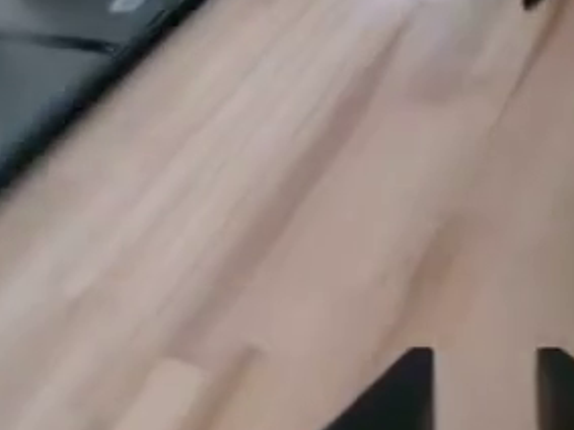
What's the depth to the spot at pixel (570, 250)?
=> around 39.0cm
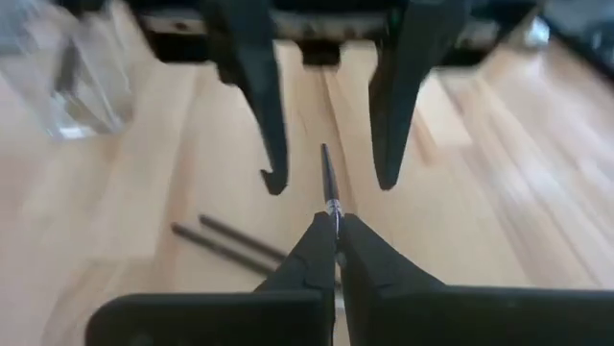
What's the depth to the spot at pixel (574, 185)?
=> around 27.9cm
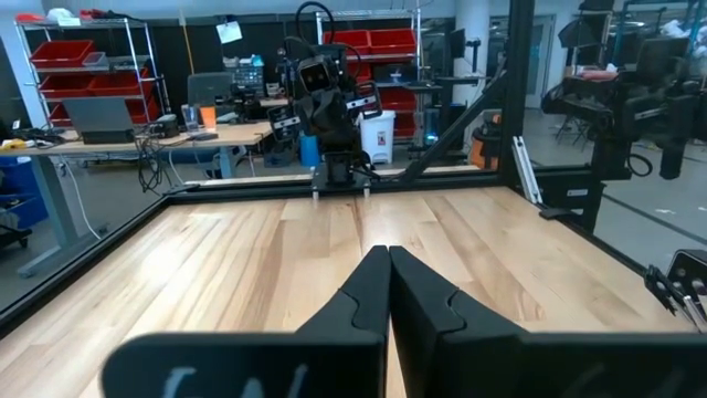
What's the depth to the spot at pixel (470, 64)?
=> around 401.8cm
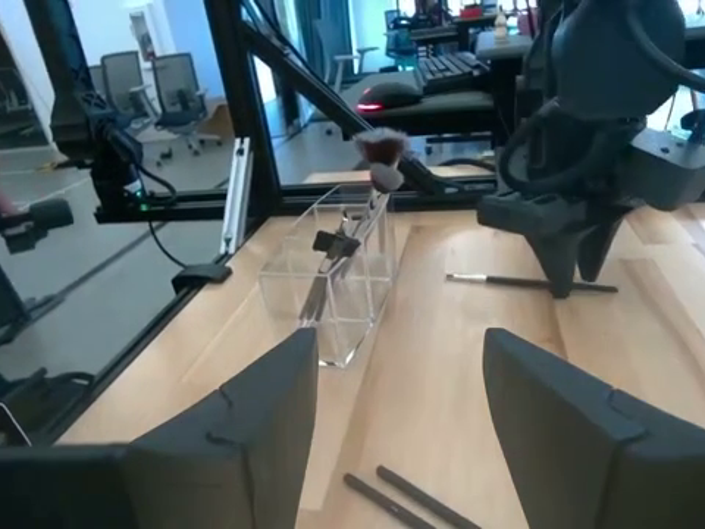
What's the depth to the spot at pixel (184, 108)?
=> around 433.7cm
